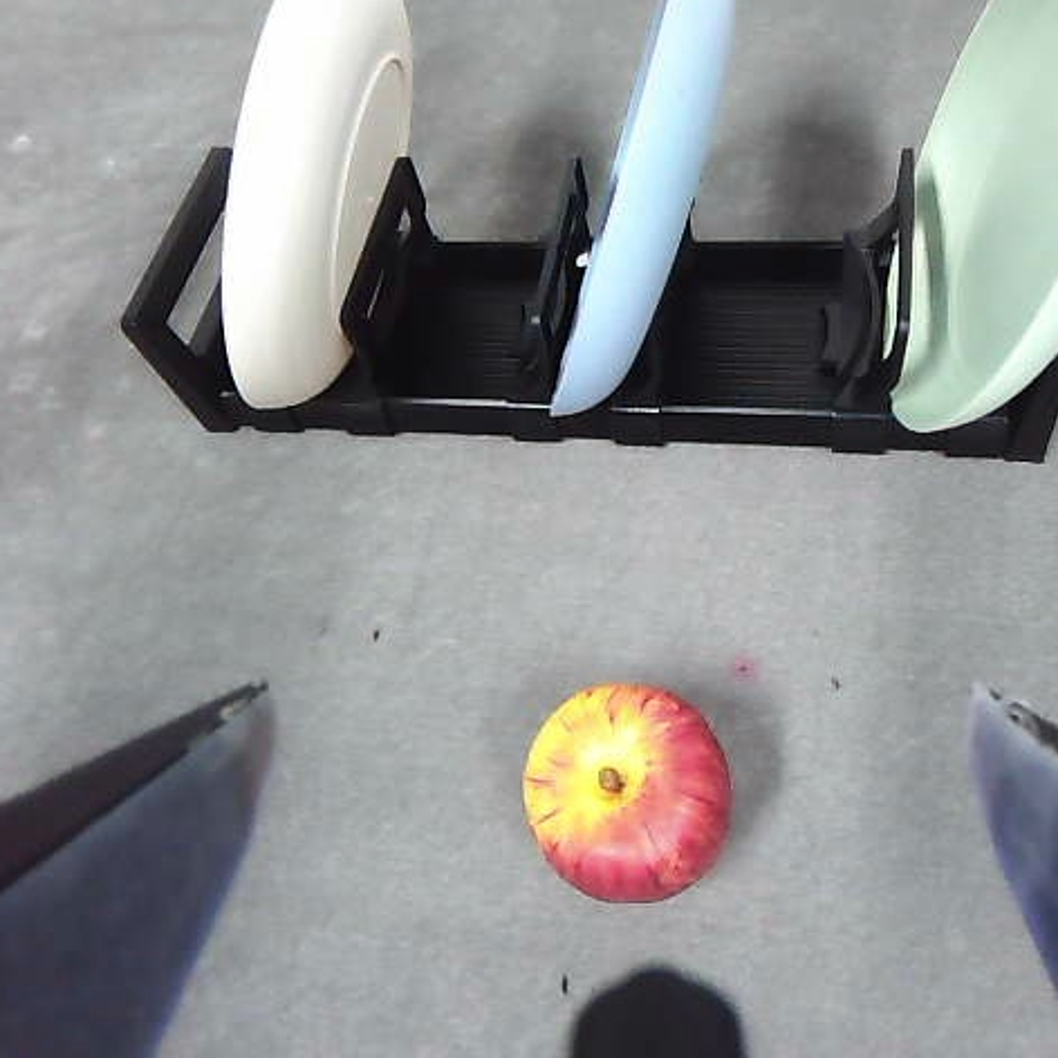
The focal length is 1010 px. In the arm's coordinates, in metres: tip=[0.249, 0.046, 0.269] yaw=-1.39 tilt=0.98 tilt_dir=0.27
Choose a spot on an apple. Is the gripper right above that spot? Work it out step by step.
Apple: pixel (624, 792)
Spot straight below the gripper: (731, 1024)
Offset right in the image ≈ -0.030 m
Offset up in the image ≈ 0.059 m
Image right, in the arm's axes = (cos(yaw), sin(yaw)) = (cos(-1.39), sin(-1.39)) = (0.180, -0.984)
Image up, in the arm's axes = (-sin(yaw), cos(yaw)) = (0.984, 0.180)
Move = offset right * image right + offset up * image up = -0.030 * (0.180, -0.984) + 0.059 * (0.984, 0.180) = (0.053, 0.040) m
New position = tip + move = (0.249, 0.046) + (0.053, 0.040) = (0.302, 0.086) m
Distance to move = sqrt(0.053^2 + 0.040^2) = 0.066 m
Lined up (within 0.02 m)? 0.066 >= 0.02, so no
